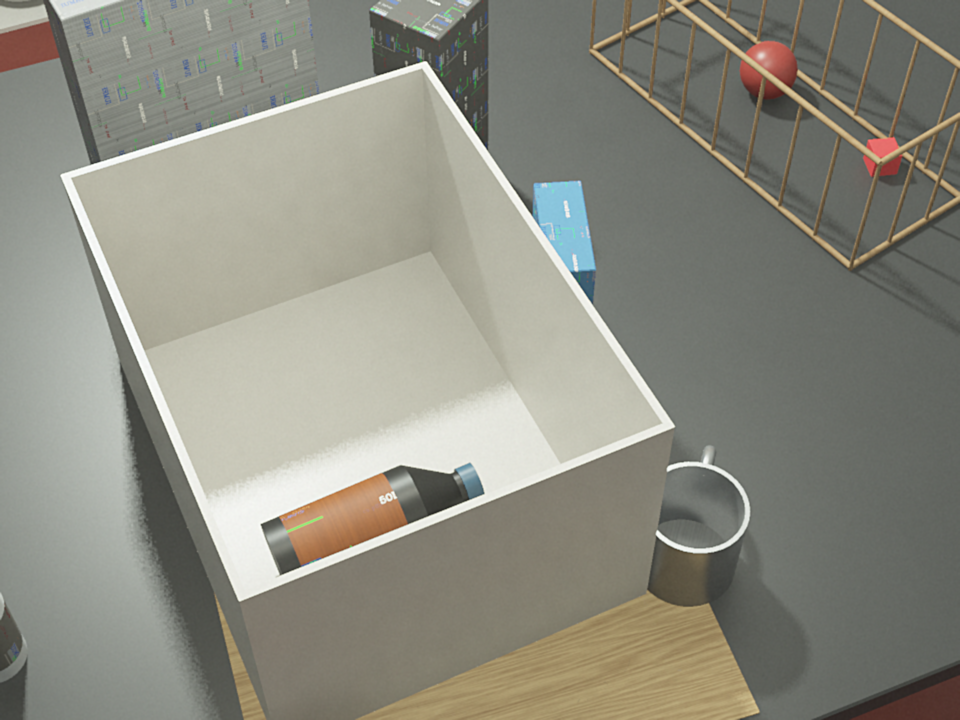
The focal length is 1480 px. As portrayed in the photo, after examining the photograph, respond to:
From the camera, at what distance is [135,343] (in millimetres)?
1009

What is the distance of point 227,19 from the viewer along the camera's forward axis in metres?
1.21

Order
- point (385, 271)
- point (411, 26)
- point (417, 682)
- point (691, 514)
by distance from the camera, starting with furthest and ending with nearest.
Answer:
point (385, 271), point (411, 26), point (691, 514), point (417, 682)

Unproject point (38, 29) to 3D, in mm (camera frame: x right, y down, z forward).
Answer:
(-869, -650, 2908)

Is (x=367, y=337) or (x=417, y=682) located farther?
(x=367, y=337)

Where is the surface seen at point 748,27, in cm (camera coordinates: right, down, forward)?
(28.3, -35.0, 155.7)

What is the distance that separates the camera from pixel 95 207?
1.14 metres

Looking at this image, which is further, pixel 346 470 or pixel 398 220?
pixel 398 220

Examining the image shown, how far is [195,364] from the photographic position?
1274mm

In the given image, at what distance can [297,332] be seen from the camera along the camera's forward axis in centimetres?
129.6

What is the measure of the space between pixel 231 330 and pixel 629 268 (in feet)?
1.19

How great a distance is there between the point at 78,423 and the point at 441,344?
12.37 inches

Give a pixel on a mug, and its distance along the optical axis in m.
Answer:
(698,523), 1.171 m

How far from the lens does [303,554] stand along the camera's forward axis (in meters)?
1.08

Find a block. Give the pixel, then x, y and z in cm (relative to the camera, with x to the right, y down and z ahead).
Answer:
[881, 151], at (38.1, -19.8, 140.4)

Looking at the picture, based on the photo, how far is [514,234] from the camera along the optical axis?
1.11 meters

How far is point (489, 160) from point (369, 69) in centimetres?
44.2

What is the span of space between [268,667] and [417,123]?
48.5cm

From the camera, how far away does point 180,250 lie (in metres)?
1.22
